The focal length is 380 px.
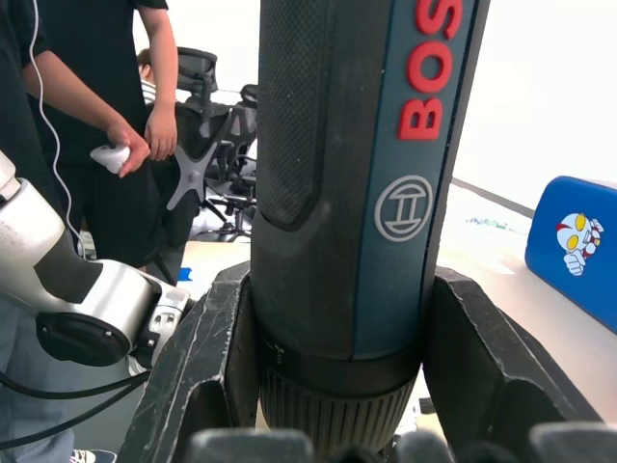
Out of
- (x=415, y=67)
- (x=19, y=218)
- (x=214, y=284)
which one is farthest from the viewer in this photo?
(x=19, y=218)

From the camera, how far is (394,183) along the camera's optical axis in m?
0.058

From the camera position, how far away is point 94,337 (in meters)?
0.269

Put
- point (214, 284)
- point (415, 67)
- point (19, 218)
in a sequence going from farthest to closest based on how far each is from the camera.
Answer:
point (19, 218), point (214, 284), point (415, 67)

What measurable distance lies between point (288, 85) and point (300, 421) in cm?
6.6

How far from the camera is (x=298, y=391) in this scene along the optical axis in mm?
74

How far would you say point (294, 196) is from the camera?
60 mm

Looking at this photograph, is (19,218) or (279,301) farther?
(19,218)

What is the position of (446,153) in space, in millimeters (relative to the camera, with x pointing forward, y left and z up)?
(61, -22, 12)

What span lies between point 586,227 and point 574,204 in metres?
0.048

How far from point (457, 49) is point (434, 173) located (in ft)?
0.062

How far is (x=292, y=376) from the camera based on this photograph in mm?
73

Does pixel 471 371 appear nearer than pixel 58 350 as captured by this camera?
Yes

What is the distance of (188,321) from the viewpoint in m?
0.067

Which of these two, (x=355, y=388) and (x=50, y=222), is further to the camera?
(x=50, y=222)

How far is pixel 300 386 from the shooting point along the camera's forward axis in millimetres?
73

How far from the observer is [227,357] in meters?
0.059

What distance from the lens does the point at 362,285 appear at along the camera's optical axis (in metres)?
0.062

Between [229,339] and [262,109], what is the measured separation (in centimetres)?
3.9

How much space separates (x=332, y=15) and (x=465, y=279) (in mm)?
55

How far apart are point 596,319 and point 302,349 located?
665 mm

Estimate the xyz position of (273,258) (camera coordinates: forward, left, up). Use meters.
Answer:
(0.066, 0.007, -0.006)

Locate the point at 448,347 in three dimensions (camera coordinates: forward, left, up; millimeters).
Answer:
(71, -26, -23)
